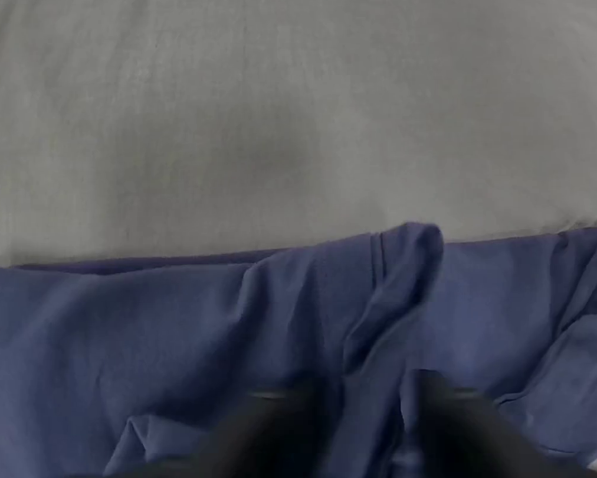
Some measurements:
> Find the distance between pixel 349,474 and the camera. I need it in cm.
Around 10.8cm.
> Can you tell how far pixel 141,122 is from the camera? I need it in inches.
6.2in from the camera.
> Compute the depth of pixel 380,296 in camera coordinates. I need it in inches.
I'd say 5.0in.
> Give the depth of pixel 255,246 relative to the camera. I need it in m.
About 0.147m.
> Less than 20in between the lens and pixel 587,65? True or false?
true
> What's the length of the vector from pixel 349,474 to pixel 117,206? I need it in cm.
15.0cm or so.
